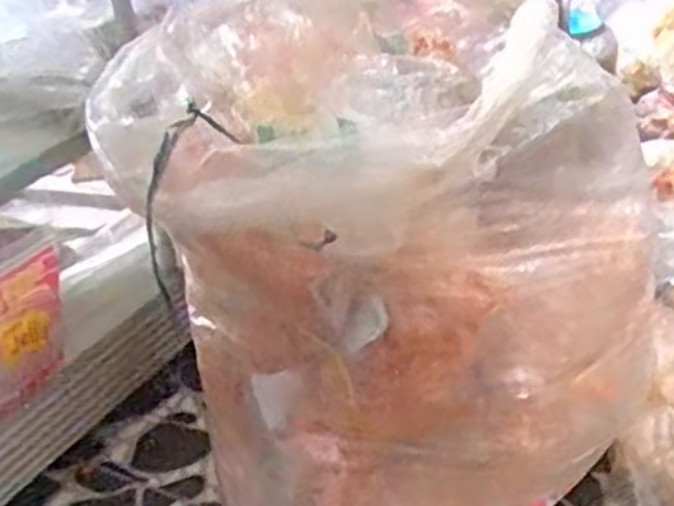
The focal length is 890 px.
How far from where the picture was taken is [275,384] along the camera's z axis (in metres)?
0.81

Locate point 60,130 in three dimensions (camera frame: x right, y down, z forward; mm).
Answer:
(-270, -120, 889)

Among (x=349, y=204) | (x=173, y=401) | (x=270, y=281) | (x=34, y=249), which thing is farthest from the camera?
(x=173, y=401)

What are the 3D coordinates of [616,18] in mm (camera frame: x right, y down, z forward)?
(554, -465, 1737)

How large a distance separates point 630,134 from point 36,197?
80.1 cm

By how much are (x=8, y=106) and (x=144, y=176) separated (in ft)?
1.12

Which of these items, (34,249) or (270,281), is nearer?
(270,281)

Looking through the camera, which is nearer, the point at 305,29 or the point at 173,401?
the point at 305,29

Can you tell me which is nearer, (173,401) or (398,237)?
(398,237)

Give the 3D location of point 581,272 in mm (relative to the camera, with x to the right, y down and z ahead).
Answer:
(200, 16, 716)

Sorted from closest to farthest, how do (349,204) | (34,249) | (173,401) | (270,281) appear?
(349,204) → (270,281) → (34,249) → (173,401)

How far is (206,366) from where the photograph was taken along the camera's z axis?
879 millimetres

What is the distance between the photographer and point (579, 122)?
67.6 cm

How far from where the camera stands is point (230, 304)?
80.0 centimetres

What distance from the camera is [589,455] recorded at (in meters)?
0.81

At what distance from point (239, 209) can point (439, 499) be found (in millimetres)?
337

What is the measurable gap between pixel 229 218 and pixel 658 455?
51.6cm

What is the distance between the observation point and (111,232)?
1174 mm

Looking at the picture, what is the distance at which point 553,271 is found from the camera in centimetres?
70.3

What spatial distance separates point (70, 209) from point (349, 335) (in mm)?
620

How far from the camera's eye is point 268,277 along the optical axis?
0.73 metres

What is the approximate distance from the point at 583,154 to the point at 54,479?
2.275 ft

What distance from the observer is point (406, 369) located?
28.62 inches
